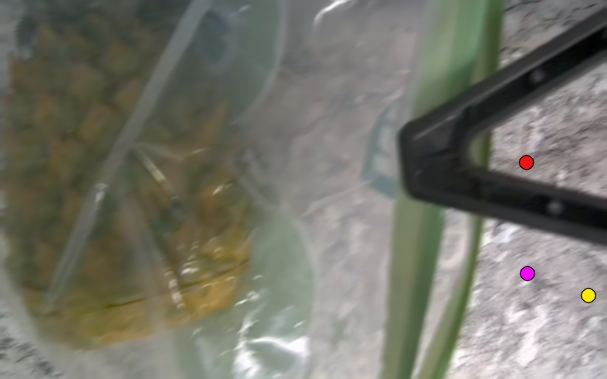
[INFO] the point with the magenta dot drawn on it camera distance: 25.3 cm
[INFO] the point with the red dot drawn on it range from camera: 25.1 cm
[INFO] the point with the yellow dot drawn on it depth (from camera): 25.1 cm
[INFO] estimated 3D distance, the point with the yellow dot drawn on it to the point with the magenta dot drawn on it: 4.6 cm
